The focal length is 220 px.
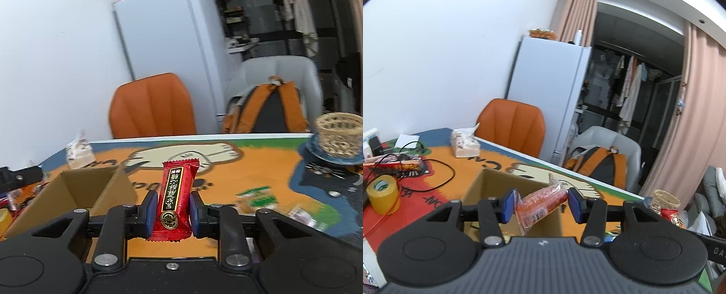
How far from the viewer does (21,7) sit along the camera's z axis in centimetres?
65.6

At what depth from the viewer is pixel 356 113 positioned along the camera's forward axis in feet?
4.323

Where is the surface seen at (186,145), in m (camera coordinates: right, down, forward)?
(0.016, -0.004, 0.632)

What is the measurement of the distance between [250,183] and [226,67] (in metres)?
1.106

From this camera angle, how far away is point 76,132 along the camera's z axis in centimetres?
100.3

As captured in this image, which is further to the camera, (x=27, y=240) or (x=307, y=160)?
(x=307, y=160)

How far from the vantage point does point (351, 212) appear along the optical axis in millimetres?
265

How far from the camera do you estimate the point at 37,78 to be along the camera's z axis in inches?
31.45

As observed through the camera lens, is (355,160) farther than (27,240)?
Yes

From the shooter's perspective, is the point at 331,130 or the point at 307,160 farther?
the point at 307,160

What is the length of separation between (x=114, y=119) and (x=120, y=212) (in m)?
1.155

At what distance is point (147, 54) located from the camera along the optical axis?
3.987 ft

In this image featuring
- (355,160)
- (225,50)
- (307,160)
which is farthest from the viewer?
(225,50)

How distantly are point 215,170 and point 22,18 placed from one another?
3.303 ft

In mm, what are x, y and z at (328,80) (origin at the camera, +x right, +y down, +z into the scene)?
(1862, -828, 2304)

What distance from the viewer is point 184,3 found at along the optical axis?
100.3cm

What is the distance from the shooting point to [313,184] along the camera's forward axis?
352 mm

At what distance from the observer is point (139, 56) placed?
124.1cm

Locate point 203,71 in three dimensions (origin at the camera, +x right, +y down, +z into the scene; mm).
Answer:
(121, -408, 1155)

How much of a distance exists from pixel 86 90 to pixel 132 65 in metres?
0.362

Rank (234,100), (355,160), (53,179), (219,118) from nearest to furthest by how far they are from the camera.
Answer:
(355,160)
(53,179)
(234,100)
(219,118)

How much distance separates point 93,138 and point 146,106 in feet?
1.139

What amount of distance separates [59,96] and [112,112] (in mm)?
332
